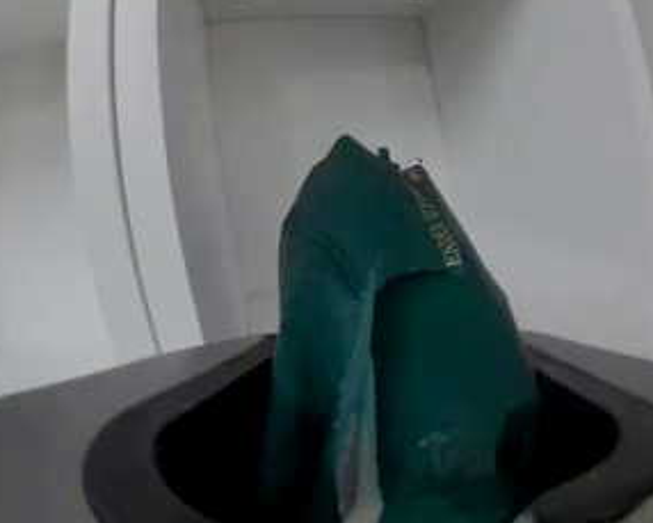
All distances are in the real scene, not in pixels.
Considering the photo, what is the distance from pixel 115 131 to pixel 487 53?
30.5cm

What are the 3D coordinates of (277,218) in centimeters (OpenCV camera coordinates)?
(-5.1, -4.4, 36.1)

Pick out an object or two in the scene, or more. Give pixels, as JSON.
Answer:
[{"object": "pack", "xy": [409, 350]}]

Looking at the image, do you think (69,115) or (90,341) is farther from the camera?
(90,341)

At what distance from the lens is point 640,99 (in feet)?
0.487

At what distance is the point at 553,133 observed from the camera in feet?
0.727

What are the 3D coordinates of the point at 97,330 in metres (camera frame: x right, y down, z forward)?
(-0.240, 0.082, 0.354)

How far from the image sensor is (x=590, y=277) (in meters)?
0.232

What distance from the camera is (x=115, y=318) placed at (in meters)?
0.122

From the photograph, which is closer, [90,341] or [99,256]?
[99,256]

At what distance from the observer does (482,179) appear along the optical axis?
12.68 inches

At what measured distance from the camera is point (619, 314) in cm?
21.5

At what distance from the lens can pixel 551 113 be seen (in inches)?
8.53

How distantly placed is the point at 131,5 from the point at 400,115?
0.320 meters

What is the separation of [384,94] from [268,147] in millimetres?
146

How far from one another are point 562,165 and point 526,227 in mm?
74

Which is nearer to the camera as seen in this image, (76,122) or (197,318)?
(76,122)

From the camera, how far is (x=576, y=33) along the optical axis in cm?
16.7
